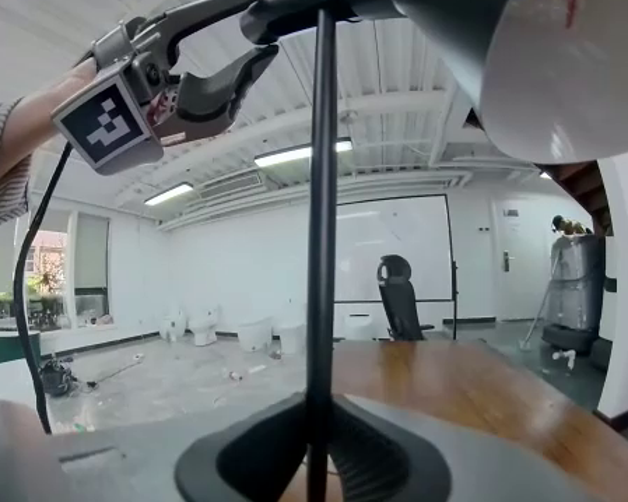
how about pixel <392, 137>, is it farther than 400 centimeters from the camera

no

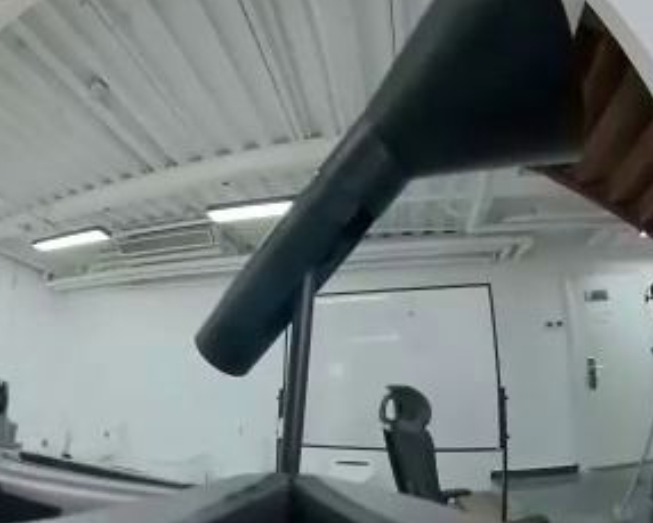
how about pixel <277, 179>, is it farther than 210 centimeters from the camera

yes

